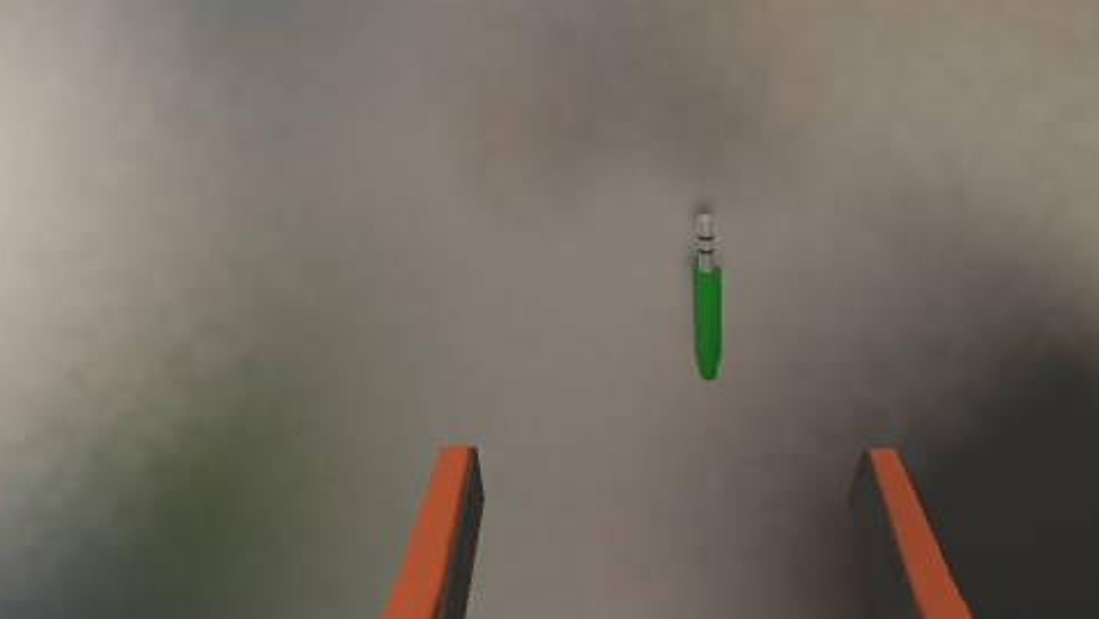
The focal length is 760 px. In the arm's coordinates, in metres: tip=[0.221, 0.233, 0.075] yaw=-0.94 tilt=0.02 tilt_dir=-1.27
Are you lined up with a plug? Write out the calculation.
Plug: at (706, 302)
Spot straight below the gripper: (652, 282)
Offset right in the picture ≈ 0.012 m
Offset up in the picture ≈ -0.002 m
Picture right, in the arm's axes = (cos(yaw), sin(yaw)) = (cos(-0.94), sin(-0.94)) = (0.590, -0.808)
Picture up, in the arm's axes = (-sin(yaw), cos(yaw)) = (0.808, 0.590)
Move = offset right * picture right + offset up * picture up = 0.012 * (0.590, -0.808) + (-0.002) * (0.808, 0.590) = (0.005, -0.011) m
Goal = tip + move = (0.221, 0.233) + (0.005, -0.011) = (0.226, 0.222) m
Distance to move = sqrt(0.005^2 + (-0.011)^2) = 0.012 m
Lined up (within 0.02 m)? 0.012 < 0.02, so yes
